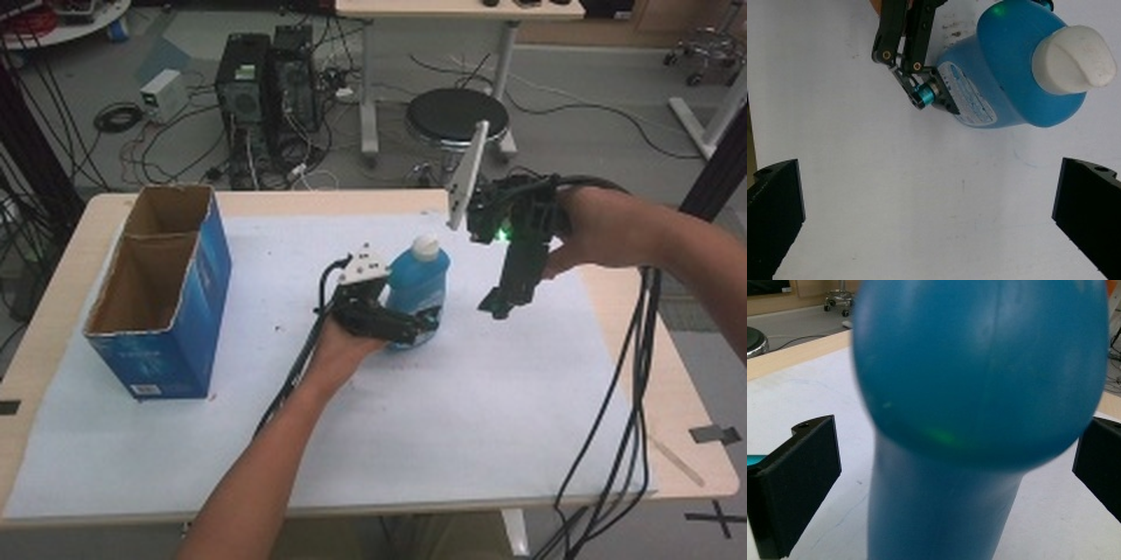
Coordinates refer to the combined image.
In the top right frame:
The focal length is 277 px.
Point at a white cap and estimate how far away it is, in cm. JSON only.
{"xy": [1073, 60], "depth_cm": 13.1}
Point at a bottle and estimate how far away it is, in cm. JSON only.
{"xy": [1004, 70], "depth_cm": 16.2}
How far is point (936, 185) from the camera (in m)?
0.33
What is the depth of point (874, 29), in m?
0.31
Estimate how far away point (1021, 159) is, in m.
0.34
